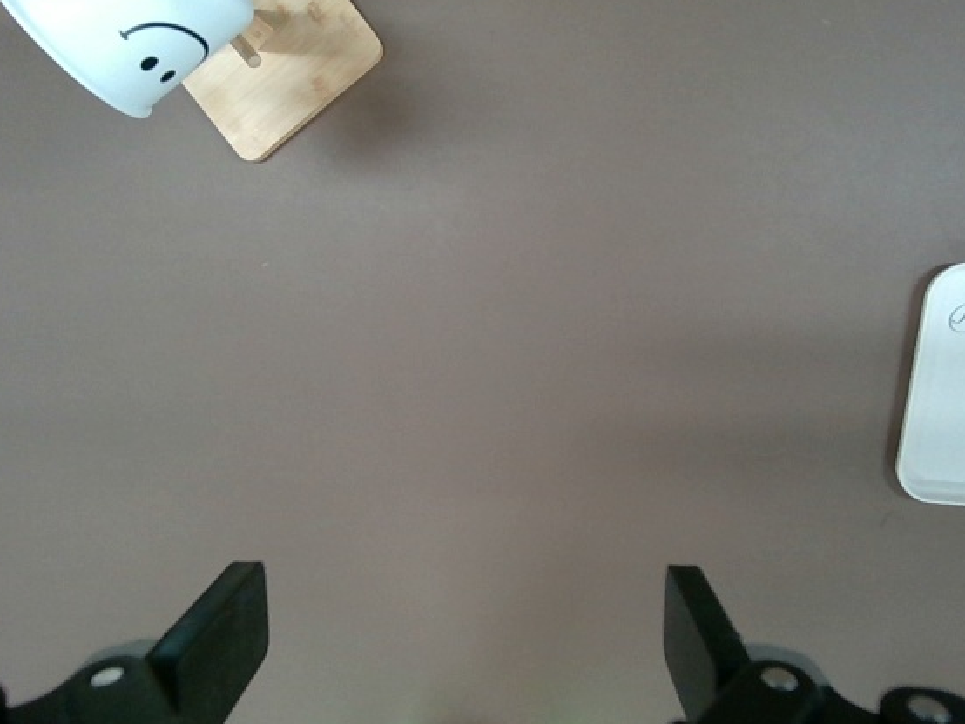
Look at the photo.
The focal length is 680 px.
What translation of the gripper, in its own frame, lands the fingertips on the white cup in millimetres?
Left 167 millimeters, up 203 millimeters, forward 169 millimeters
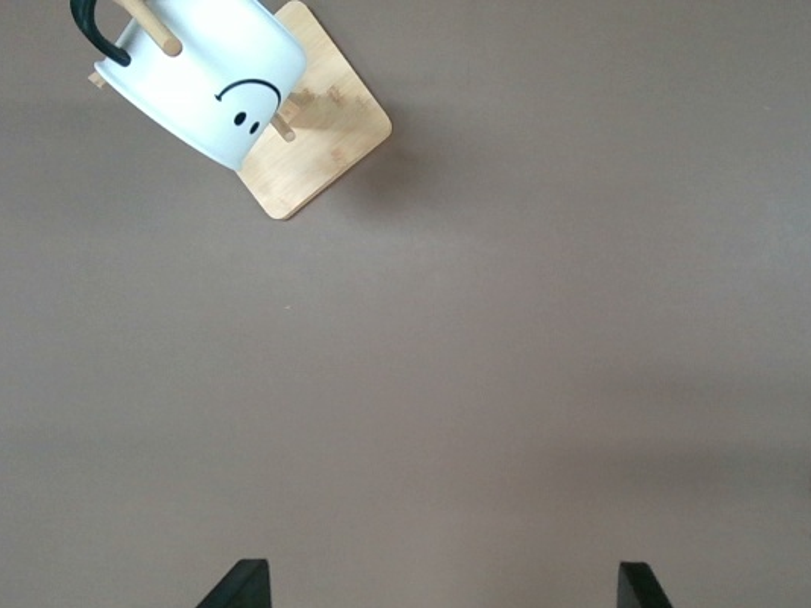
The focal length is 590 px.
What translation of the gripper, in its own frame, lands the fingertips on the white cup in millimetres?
Left 139 millimeters, up 205 millimeters, forward 186 millimeters
